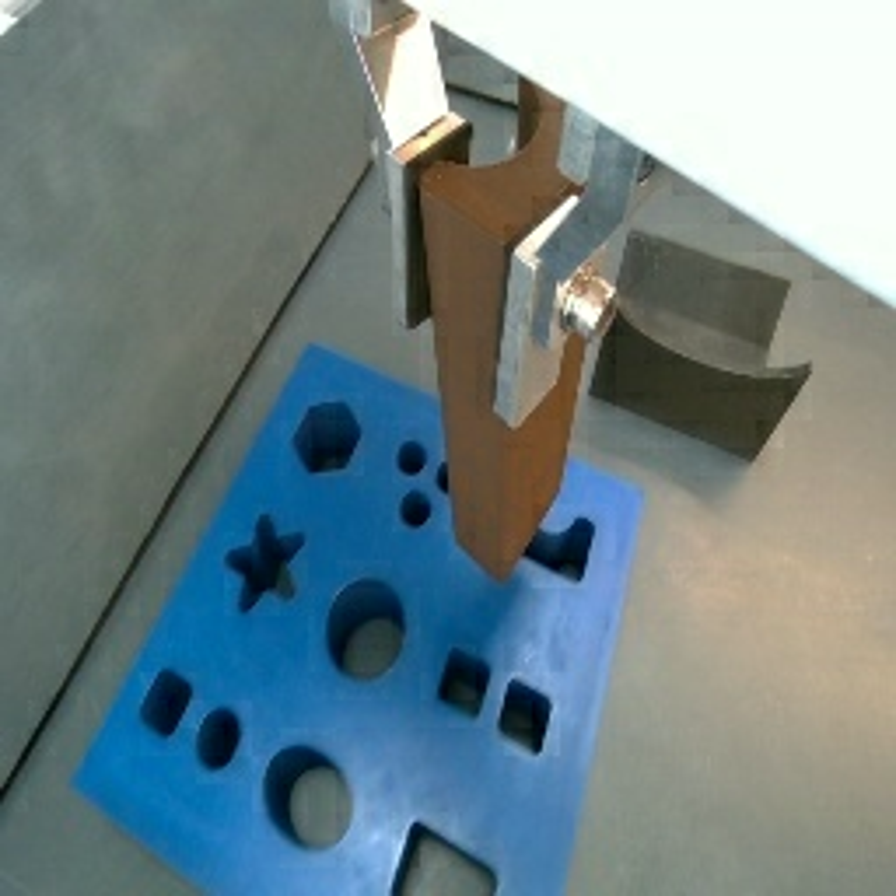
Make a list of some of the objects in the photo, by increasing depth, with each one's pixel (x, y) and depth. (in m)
blue shape sorting board: [330, 607]; 0.298 m
dark curved block: [687, 341]; 0.422 m

